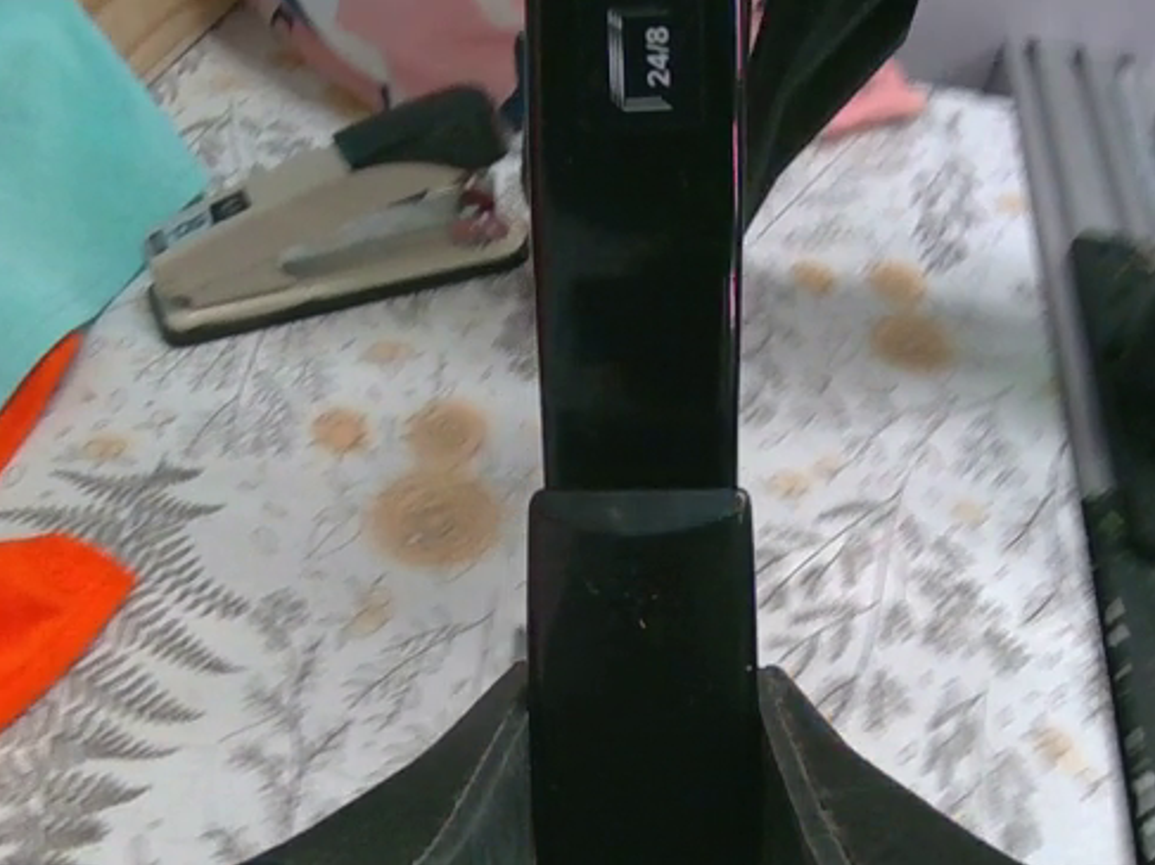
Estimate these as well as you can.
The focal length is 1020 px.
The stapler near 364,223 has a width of 6 cm.
